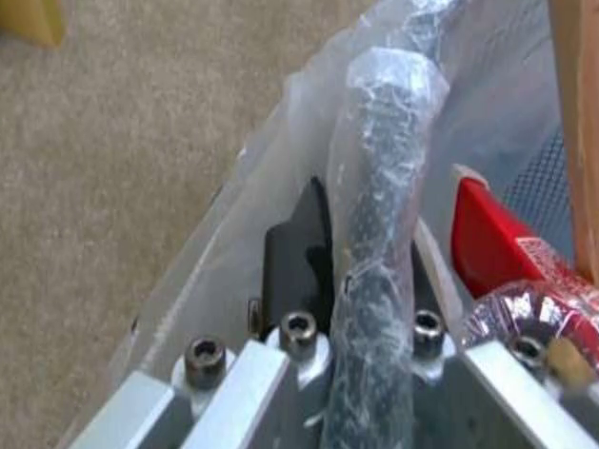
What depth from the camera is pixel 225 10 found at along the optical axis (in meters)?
0.650

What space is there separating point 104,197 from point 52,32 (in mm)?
198

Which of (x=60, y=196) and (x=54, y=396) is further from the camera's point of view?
(x=60, y=196)

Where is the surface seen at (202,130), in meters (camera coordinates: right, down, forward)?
(-0.115, -0.084, 0.552)

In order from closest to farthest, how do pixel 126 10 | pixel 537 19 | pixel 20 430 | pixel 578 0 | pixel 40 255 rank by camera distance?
pixel 578 0
pixel 537 19
pixel 20 430
pixel 40 255
pixel 126 10

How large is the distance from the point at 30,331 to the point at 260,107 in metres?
0.311

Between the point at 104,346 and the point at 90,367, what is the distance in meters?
0.018

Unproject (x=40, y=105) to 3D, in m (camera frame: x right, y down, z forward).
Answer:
(-0.304, -0.105, 0.539)

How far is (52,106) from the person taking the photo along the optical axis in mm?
540

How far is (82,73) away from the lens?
0.568 meters

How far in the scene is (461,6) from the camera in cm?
12.6

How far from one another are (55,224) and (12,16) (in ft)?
0.766

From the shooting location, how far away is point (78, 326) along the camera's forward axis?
0.432 metres

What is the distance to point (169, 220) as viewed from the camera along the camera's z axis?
19.41 inches

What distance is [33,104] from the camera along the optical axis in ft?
1.764

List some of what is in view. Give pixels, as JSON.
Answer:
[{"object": "trash bin", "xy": [499, 79]}]

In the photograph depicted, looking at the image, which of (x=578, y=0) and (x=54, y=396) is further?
(x=54, y=396)

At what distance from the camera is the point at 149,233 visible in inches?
19.02
